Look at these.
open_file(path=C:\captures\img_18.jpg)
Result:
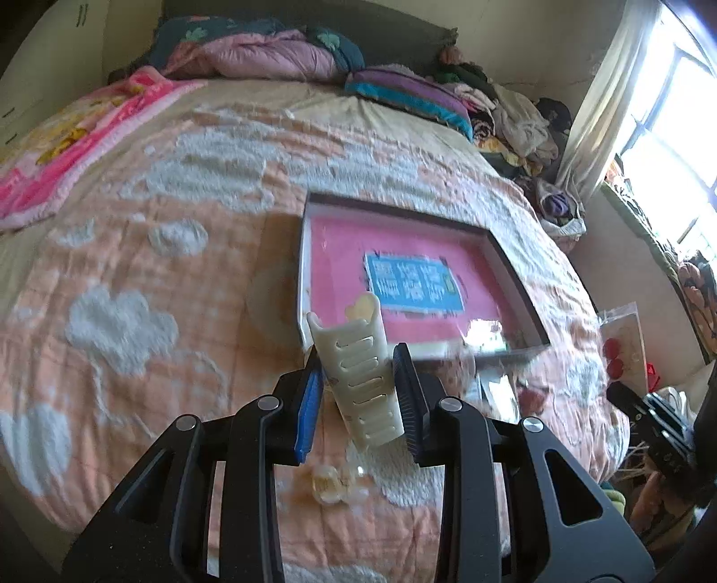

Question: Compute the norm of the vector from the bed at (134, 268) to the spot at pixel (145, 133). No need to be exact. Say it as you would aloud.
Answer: Forty-four centimetres

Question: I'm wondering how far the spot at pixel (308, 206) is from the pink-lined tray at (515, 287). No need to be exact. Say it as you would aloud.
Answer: Thirty-one centimetres

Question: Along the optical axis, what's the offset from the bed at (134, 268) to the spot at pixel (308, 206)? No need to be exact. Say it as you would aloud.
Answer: Eleven centimetres

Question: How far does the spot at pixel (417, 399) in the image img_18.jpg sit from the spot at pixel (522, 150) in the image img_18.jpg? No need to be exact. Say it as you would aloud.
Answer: One hundred eighty-six centimetres

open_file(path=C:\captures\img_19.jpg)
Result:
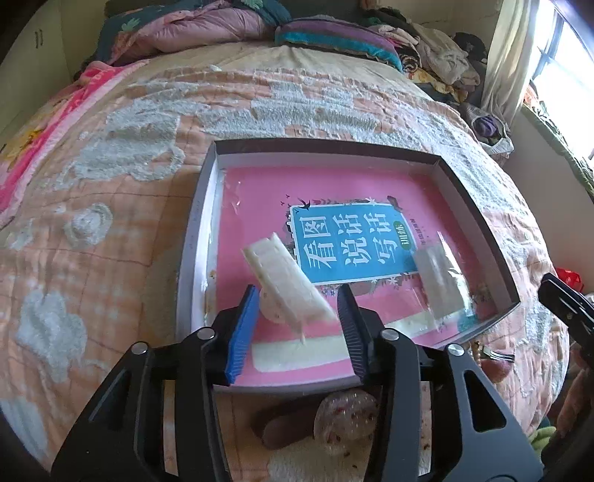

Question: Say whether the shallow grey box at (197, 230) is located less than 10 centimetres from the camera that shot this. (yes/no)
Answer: No

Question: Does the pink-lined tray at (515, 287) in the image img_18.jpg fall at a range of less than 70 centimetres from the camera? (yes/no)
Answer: Yes

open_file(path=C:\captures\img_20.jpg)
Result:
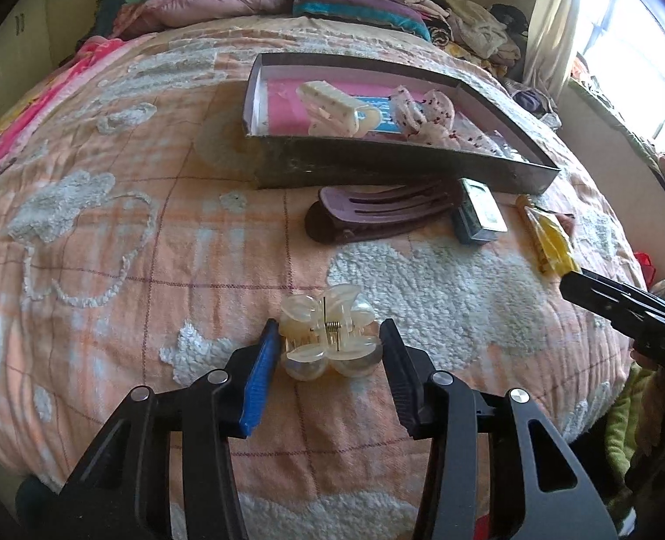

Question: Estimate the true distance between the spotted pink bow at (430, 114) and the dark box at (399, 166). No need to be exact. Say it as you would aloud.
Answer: Ten centimetres

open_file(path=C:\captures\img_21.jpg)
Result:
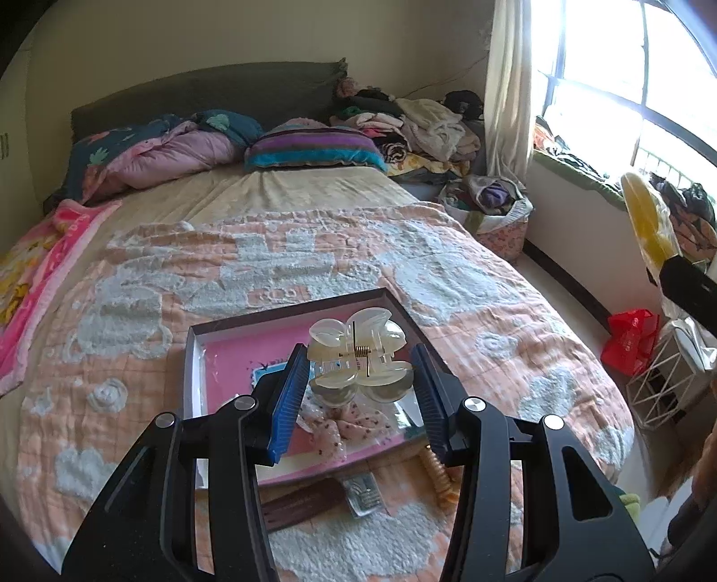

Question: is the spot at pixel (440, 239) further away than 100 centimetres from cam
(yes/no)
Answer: No

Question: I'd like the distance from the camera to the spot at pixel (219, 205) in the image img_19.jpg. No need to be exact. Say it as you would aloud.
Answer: Twenty-one centimetres

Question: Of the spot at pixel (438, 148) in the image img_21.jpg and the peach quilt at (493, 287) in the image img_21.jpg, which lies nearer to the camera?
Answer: The peach quilt at (493, 287) in the image img_21.jpg

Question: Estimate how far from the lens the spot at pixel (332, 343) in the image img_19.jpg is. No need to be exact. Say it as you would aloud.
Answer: Fifteen centimetres

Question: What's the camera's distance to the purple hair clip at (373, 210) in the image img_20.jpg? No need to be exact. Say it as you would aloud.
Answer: Fifteen centimetres

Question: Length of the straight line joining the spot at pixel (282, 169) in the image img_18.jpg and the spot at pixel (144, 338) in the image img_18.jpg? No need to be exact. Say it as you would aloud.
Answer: Thirty-three centimetres

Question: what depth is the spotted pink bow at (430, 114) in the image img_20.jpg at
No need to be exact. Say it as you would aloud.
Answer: Twenty-one centimetres

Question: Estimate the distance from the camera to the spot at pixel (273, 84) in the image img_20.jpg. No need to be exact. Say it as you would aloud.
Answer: Twenty-six centimetres

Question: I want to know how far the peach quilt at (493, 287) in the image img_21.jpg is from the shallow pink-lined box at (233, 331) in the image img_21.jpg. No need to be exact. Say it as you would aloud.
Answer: Forty-eight centimetres

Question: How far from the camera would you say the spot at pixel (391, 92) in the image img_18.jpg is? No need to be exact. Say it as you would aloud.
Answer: Ninety-four centimetres

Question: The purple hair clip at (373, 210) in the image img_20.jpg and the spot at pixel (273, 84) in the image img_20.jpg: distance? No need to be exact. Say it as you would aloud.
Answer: Twenty-three centimetres

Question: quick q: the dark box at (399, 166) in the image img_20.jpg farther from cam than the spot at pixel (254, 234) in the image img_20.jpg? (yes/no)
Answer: Yes

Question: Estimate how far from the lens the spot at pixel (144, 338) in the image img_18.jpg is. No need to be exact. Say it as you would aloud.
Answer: Nineteen centimetres

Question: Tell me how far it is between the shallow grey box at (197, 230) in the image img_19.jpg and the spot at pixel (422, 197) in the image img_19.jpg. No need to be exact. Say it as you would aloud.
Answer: Twenty-six centimetres

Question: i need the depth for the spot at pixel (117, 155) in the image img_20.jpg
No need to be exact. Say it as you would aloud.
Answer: Seventeen centimetres

